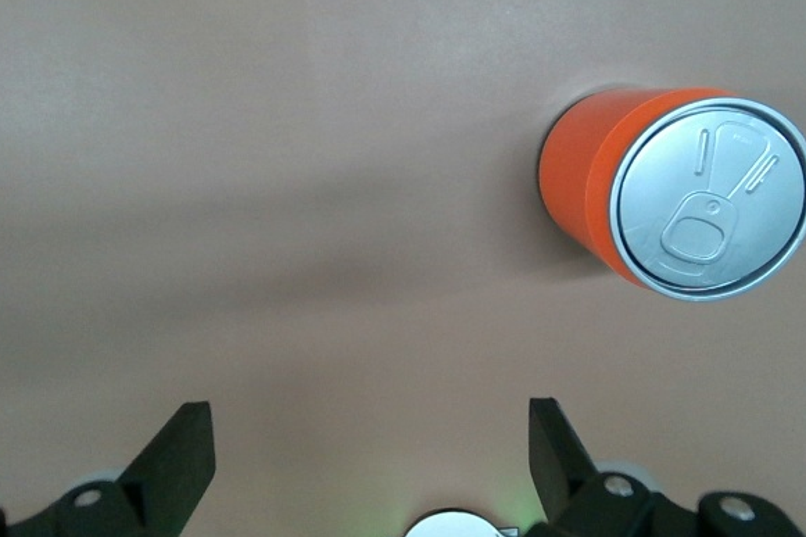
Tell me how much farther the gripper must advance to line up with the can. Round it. Approximately 26 cm
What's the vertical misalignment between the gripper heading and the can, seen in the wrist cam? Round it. 5 cm up
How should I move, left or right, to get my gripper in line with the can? Right
